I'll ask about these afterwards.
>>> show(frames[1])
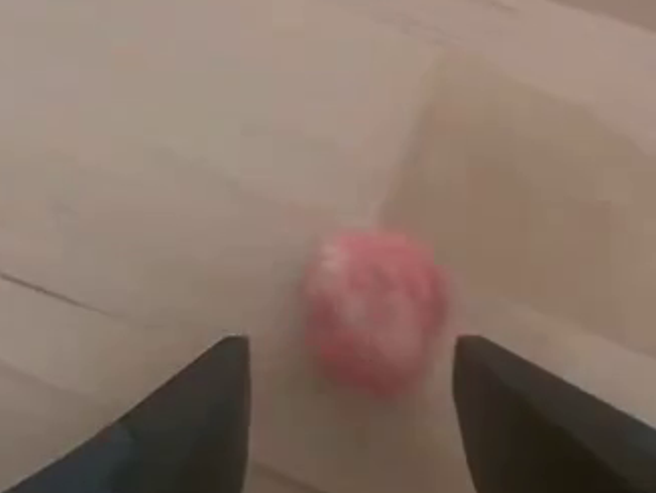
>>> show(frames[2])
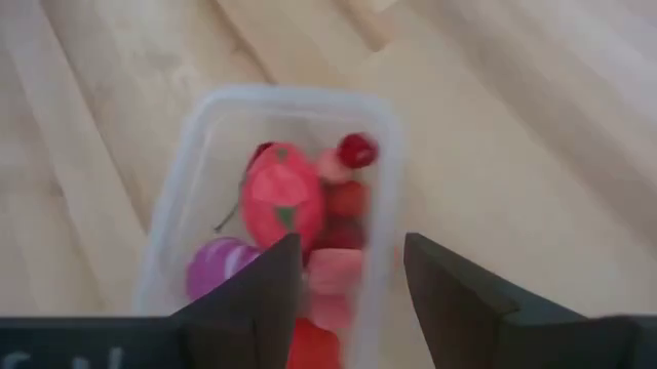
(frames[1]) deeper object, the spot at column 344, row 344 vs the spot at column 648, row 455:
The spot at column 344, row 344.
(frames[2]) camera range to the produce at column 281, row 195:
17.0 centimeters.
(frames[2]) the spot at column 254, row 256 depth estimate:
16.9 centimeters.
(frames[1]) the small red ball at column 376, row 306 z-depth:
12.3 centimeters.
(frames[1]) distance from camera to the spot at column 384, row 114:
14.3 centimeters.
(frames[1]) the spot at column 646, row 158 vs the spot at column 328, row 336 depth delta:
3.0 centimeters.
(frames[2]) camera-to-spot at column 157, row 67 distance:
27.0 centimeters.
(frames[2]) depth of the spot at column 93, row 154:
25.8 centimeters.
